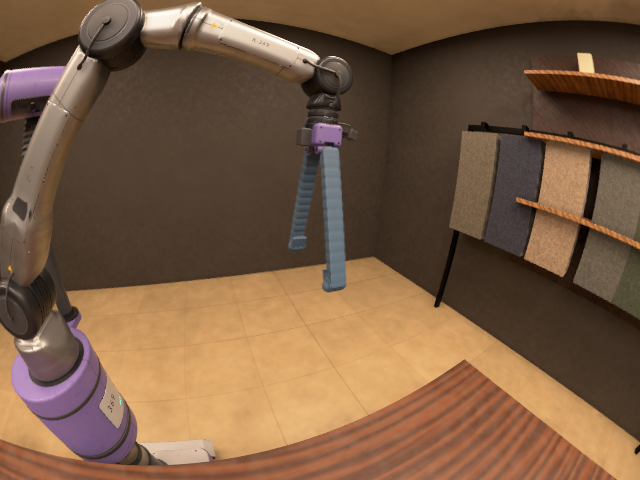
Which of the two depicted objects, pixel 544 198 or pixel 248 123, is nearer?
pixel 544 198

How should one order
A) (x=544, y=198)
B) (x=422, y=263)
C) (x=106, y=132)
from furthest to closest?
(x=422, y=263), (x=106, y=132), (x=544, y=198)

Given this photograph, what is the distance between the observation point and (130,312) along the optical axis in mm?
1956

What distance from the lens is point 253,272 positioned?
9.993 ft

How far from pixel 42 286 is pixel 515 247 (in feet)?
7.972

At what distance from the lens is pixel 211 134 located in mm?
2302

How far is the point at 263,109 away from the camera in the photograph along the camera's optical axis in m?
2.438

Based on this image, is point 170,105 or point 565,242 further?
point 170,105

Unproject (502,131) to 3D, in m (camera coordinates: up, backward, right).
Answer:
(0.923, -1.581, 1.552)

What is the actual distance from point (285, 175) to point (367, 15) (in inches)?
82.00

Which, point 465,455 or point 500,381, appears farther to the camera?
point 500,381

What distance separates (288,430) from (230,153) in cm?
255.7

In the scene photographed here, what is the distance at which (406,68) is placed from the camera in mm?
2618

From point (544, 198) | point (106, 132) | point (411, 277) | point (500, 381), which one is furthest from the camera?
point (411, 277)

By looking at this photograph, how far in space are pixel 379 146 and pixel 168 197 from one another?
274.0 centimetres

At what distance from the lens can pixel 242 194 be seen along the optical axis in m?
2.674

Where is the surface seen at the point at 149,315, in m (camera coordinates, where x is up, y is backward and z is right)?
(-0.746, -1.985, -1.685)

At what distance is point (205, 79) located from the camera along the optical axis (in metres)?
2.051

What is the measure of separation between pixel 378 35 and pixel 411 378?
141.44 inches

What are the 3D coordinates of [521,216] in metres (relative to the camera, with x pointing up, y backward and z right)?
(0.176, -1.439, 1.513)

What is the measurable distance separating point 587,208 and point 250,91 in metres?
3.318

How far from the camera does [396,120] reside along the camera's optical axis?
2997 mm

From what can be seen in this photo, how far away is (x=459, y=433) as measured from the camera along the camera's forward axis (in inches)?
17.85
